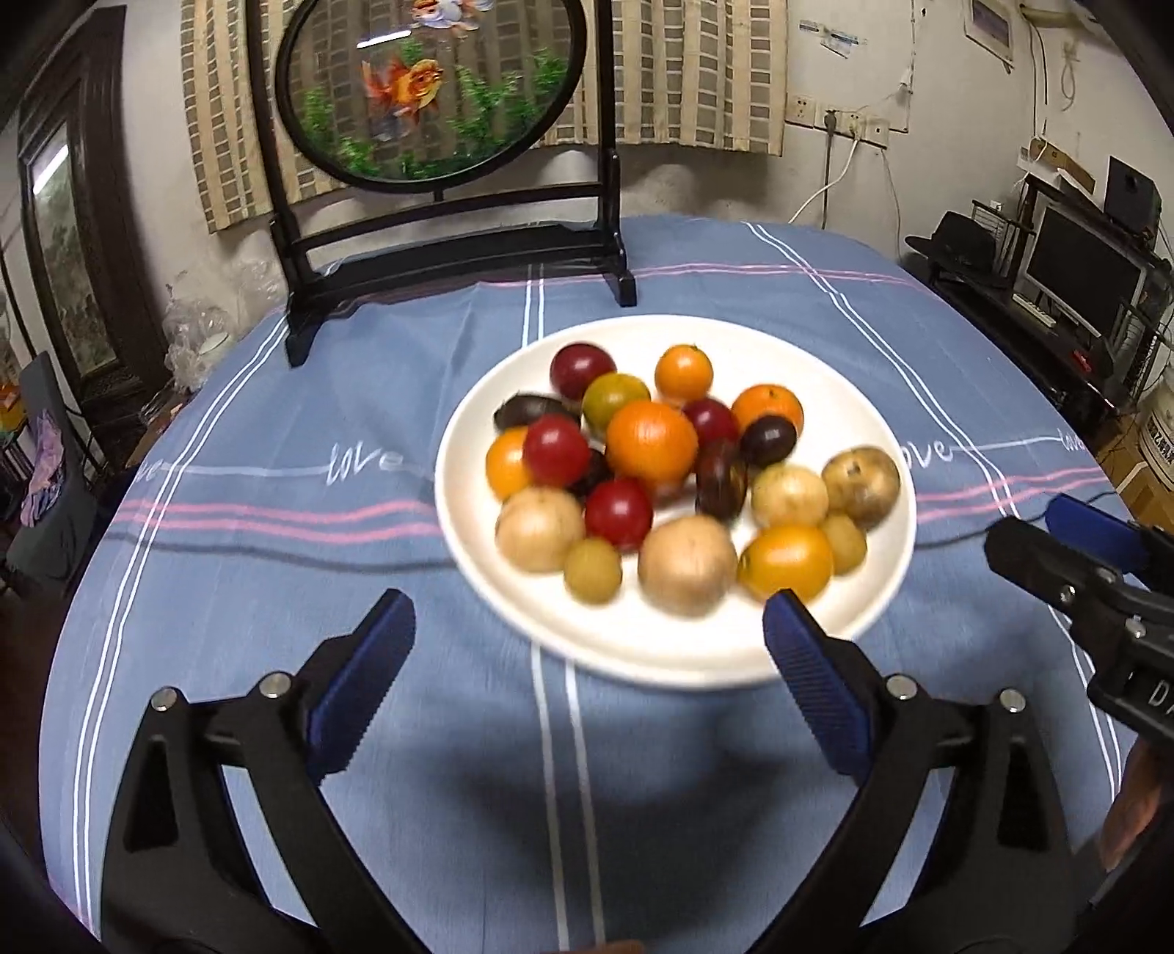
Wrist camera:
the red tomato at (556, 452) width (real): 1.1 inches
distance the blue cloth at (523, 803) to the red tomato at (556, 452): 5.8 inches
depth at the white plate at (625, 637): 7.1 inches
depth reading for the blue cloth at (523, 803): 5.3 inches
